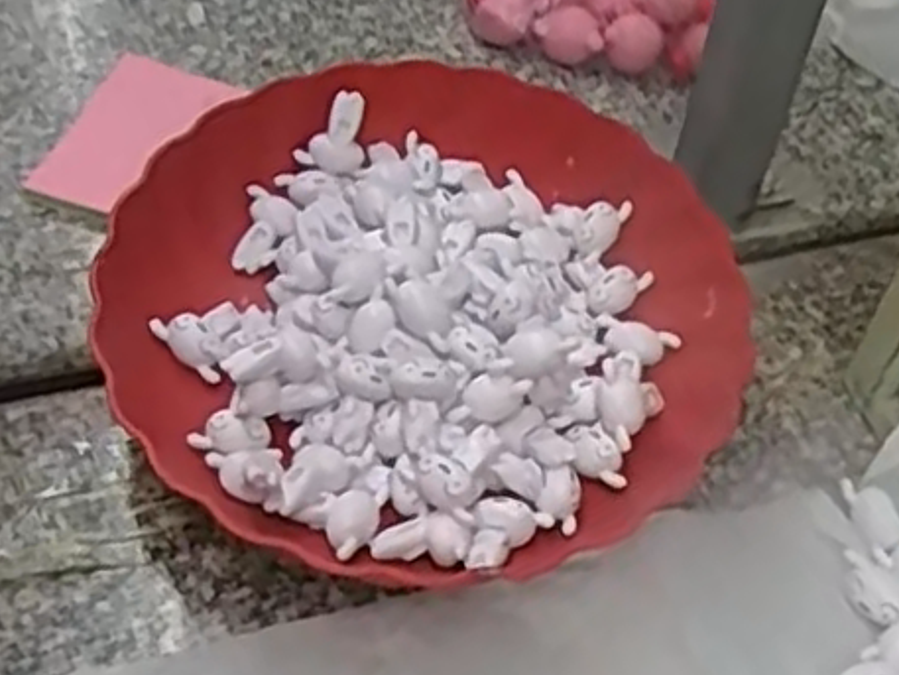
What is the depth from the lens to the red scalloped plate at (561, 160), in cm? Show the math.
Edges: (89, 321), (753, 321)
Physical size across the line of sight ≈ 26.6 cm
Size in pixels = 753 − 89 = 664 px
Focal length ≈ 1210 px
Distance = focal length × physical size ÷ size in pixels = 1210 × 26.6 ÷ 664 = 48.5 cm
